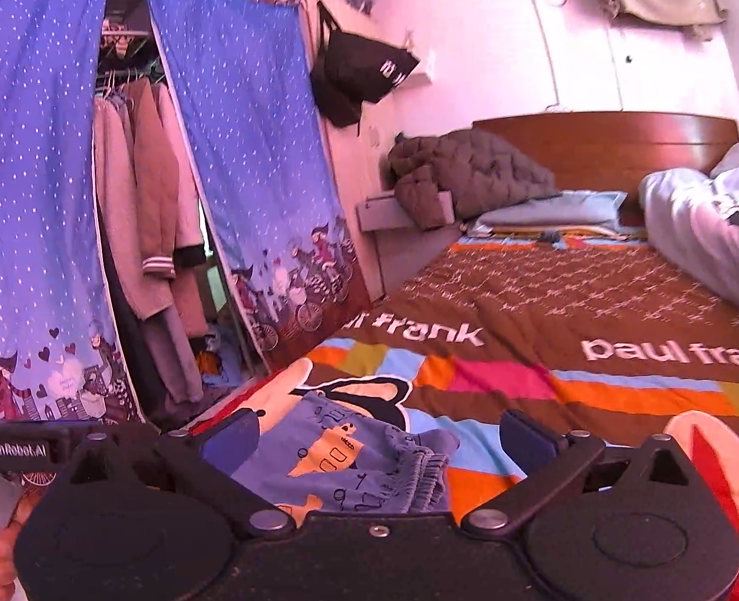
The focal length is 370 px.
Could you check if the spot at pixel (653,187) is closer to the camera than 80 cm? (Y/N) N
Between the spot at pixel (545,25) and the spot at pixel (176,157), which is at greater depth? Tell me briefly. That's the spot at pixel (545,25).
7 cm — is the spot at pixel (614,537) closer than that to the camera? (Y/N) Y
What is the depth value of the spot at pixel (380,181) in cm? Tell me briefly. It's about 179.6 cm away.
